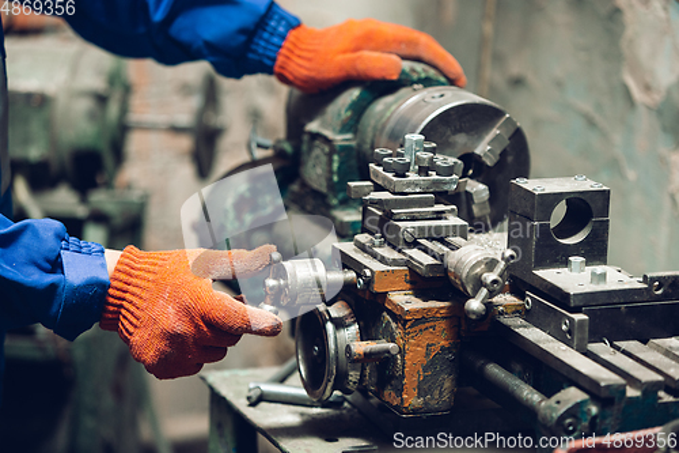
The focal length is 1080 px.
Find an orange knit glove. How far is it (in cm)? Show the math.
Position in the image: (357, 55)
Edge pixels: (276, 59), (456, 60)
Span in the image = sqrt((456 - 276)^2 + (60 - 59)^2) = 180 px
Physical span: about 21.9 cm
Depth = focal length * physical span / span in the image = 1080 * 21.9 / 180 = 131.4 cm
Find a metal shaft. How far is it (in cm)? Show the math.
Position in the image: (288, 395)
Edge pixels: (249, 391), (342, 403)
Span in the image = sqrt((342 - 249)^2 + (403 - 391)^2) = 94 px
Physical span: about 10.1 cm
Depth = focal length * physical span / span in the image = 1080 * 10.1 / 94 = 116.0 cm
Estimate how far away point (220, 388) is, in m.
1.22
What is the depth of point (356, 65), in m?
1.28
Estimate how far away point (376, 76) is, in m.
1.27
